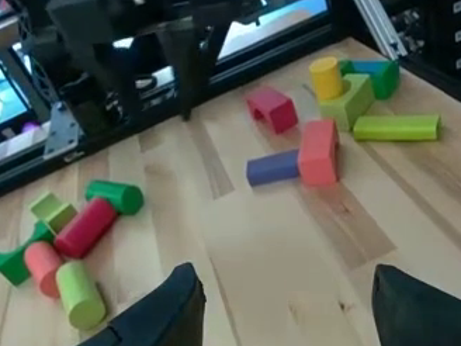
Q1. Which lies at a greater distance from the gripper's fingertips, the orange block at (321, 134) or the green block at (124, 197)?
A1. green block

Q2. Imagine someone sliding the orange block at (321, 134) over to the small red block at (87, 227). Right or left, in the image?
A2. left

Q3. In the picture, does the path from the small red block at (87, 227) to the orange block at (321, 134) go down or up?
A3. up

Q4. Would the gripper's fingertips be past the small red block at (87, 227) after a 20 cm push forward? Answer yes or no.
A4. no

